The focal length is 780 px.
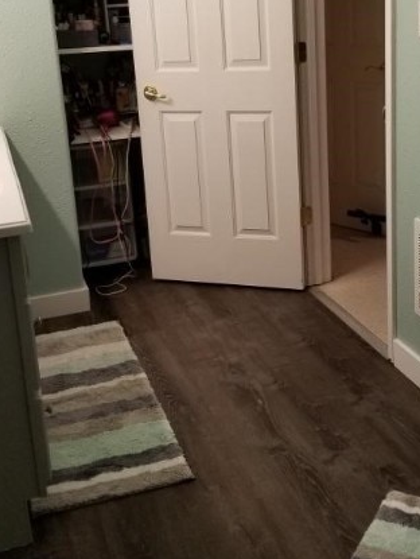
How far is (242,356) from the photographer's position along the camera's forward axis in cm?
303

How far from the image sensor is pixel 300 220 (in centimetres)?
345

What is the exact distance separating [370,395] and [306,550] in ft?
2.54

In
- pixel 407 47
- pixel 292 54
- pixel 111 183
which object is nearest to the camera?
pixel 407 47

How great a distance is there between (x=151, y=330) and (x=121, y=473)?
3.21ft

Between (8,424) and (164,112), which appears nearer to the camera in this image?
(8,424)

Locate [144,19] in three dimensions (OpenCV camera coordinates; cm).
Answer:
(-29, -114, 334)

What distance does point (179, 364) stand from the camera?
3.01 metres

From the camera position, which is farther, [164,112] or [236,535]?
[164,112]

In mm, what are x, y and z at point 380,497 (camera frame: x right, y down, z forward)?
(467, 591, 2217)

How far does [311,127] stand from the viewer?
3330 millimetres

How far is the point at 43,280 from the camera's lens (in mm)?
3467

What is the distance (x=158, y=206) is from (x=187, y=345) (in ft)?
2.62

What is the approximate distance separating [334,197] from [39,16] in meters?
2.02

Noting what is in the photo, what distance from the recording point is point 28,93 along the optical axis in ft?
10.5

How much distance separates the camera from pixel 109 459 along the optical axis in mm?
2440

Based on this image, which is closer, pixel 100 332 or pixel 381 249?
pixel 100 332

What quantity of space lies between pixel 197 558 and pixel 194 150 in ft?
6.36

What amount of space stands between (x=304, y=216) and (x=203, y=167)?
0.51m

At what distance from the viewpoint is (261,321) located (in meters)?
3.31

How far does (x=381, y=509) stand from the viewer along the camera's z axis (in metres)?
2.15

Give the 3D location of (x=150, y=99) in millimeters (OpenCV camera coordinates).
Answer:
(-272, -815, 3469)

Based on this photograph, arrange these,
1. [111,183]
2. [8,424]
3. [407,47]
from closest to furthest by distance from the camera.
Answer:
1. [8,424]
2. [407,47]
3. [111,183]
